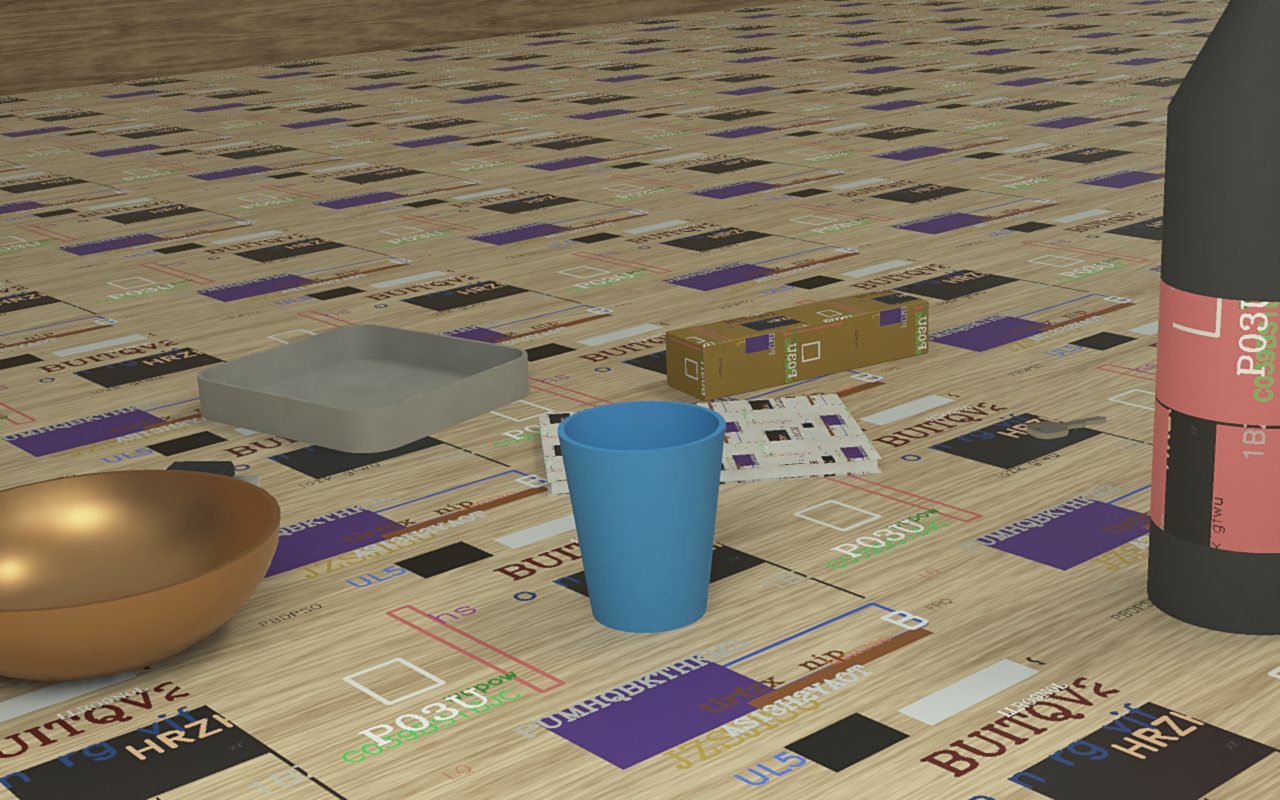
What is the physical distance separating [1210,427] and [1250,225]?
0.093m

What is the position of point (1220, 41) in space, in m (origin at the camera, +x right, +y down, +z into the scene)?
(0.249, -0.154, 0.779)

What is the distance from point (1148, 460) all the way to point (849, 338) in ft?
0.854

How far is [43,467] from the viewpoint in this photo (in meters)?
1.127

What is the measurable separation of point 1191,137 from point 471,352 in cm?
61.1

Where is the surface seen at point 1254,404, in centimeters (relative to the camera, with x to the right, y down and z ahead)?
(26.8, 0.2, 79.2)

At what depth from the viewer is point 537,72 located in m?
3.049

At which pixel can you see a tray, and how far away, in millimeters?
(364, 382), 1269 millimeters

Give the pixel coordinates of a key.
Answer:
(1060, 428)

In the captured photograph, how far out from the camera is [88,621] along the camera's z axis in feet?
2.527

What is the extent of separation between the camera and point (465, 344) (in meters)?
1.273

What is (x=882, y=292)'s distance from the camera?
1309 mm

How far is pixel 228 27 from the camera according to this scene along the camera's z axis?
3286 millimetres

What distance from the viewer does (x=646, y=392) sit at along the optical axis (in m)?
1.228

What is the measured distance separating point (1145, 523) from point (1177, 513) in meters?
0.133

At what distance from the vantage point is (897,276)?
1.523 metres

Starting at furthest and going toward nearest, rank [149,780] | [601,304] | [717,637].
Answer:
[601,304] > [717,637] > [149,780]

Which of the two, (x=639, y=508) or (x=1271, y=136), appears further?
(x=639, y=508)

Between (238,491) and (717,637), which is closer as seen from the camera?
(717,637)
